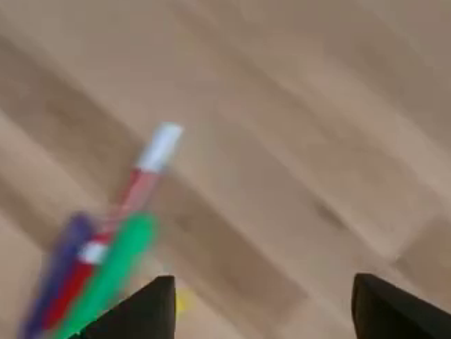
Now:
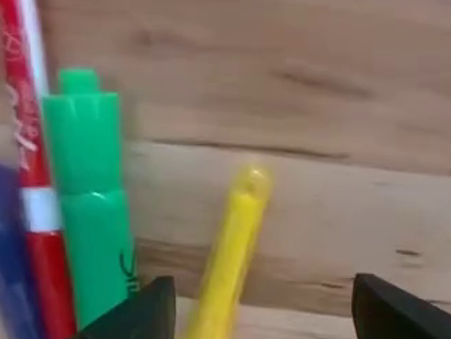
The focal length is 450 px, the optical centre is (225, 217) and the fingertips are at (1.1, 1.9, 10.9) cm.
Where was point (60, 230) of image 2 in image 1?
[94, 265]
